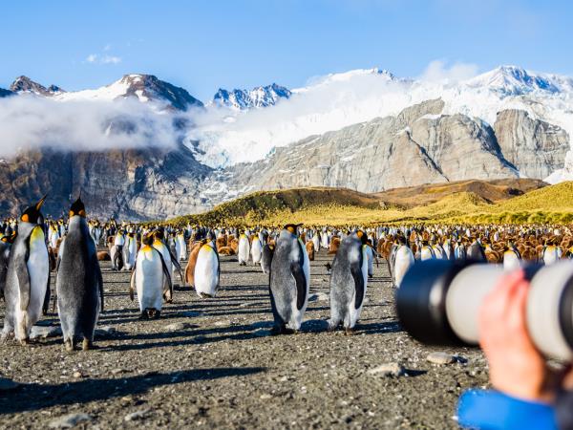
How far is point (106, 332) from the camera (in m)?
6.793
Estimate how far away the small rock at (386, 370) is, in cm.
457.0
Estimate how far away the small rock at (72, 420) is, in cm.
361.9
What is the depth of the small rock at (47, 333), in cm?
667.4
